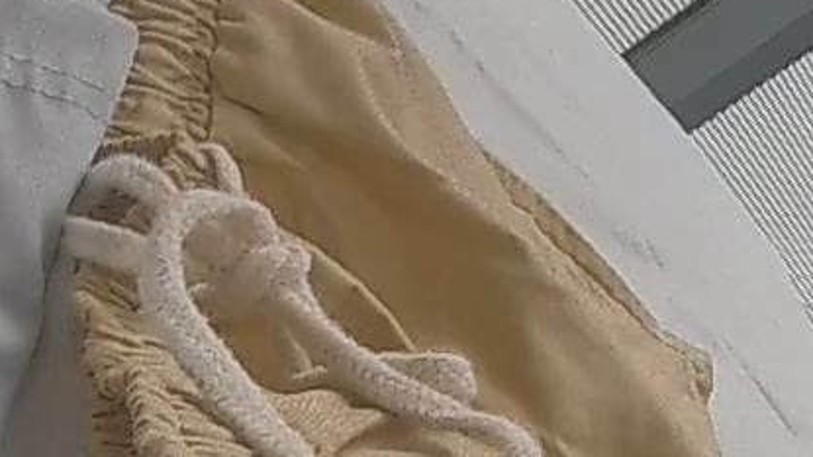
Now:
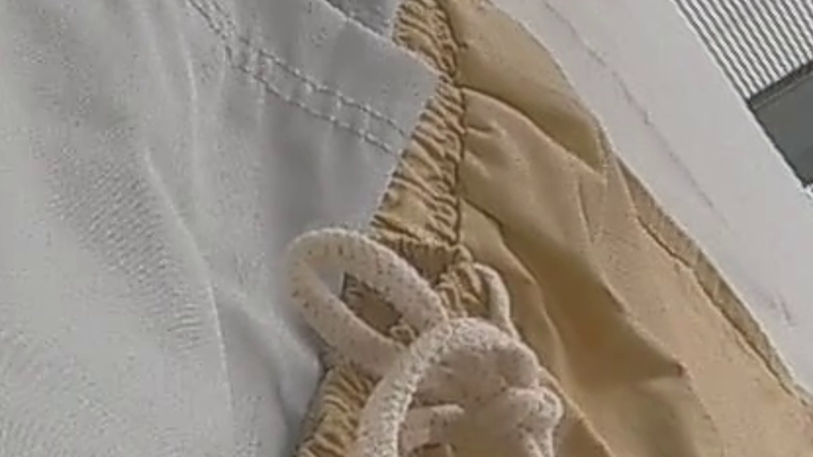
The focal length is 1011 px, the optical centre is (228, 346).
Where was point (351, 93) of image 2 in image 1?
[23, 50]
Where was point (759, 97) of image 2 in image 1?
[634, 49]
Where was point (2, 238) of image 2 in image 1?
out of view
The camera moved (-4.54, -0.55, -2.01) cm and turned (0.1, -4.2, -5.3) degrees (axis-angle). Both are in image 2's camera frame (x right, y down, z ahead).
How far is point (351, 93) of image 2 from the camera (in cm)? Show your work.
Match in image 1: (23, 50)
Lens distortion: too large to triangulate
Depth: about 21.7 cm
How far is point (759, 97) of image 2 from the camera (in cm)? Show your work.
Match in image 1: (634, 49)
Lens distortion: too large to triangulate
Depth: about 141.4 cm
